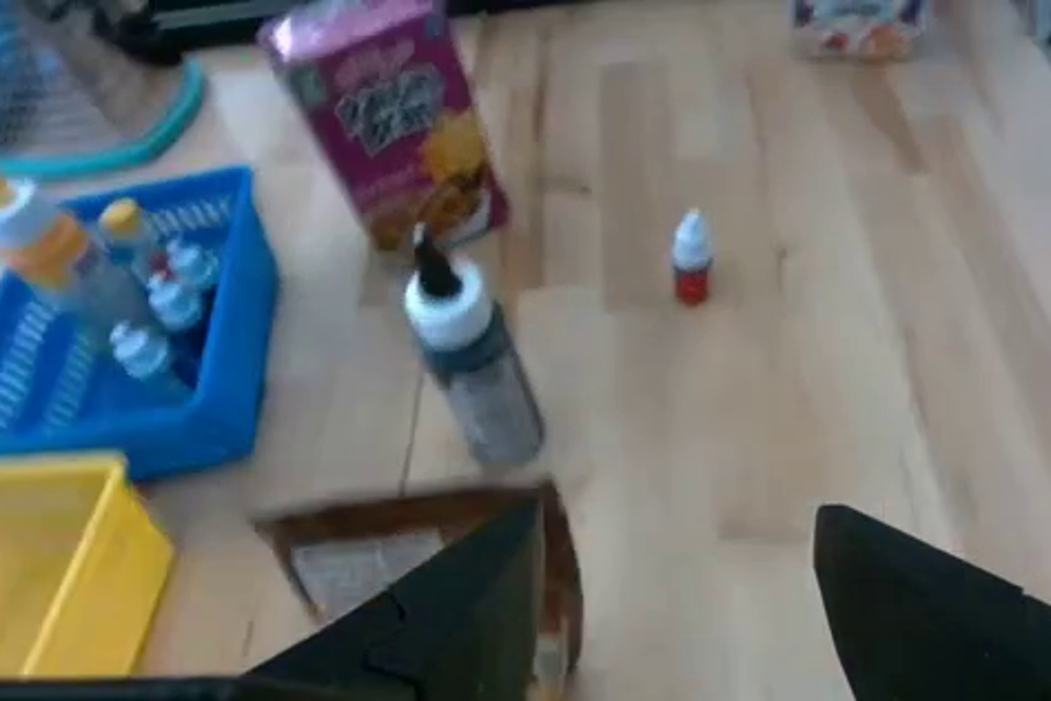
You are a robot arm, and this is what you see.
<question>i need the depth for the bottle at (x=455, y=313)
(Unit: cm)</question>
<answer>23.8</answer>
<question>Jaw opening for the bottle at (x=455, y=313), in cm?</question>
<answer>3.0</answer>
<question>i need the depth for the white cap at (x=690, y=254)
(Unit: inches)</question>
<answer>12.8</answer>
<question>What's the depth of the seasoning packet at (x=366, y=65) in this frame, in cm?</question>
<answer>29.9</answer>
